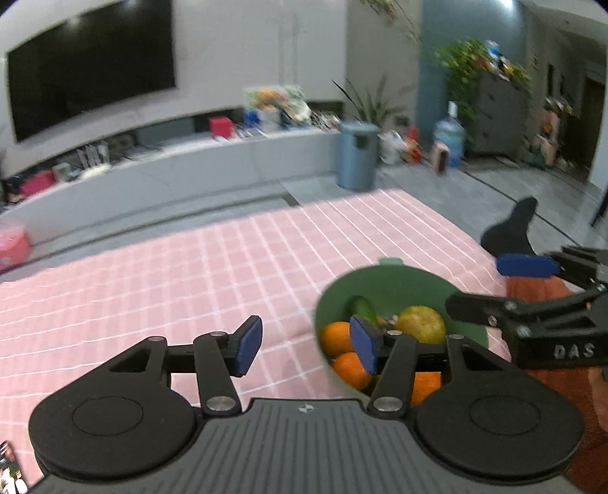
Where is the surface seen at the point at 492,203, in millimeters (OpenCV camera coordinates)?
(1294, -348, 1633)

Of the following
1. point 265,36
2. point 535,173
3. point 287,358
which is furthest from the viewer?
point 535,173

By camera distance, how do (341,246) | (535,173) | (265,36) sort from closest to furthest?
(341,246) < (265,36) < (535,173)

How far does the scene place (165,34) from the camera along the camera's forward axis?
1118 millimetres

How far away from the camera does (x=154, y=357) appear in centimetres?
8.1

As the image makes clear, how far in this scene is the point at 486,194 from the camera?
69.02 inches

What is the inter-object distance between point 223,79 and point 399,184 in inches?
53.62

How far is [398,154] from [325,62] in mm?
908

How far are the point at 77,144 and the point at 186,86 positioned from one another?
0.841 metres

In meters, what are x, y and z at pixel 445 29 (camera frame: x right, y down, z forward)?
(1.269, -2.028, 1.711)

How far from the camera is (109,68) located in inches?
42.73

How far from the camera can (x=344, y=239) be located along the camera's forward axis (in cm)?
53.7

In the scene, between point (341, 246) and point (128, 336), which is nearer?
point (128, 336)

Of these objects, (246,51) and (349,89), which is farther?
(349,89)

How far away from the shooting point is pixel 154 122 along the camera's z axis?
4.896 feet

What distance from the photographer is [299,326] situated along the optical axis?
371 mm

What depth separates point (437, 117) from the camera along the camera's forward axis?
2.271m

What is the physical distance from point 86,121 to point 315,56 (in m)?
1.607

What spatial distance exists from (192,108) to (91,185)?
80.3 cm

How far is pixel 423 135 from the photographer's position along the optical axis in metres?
2.347

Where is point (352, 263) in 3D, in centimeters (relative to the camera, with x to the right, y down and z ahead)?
(8.0, 1.6, 48.1)

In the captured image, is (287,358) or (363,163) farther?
(363,163)

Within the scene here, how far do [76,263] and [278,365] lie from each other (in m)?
0.512
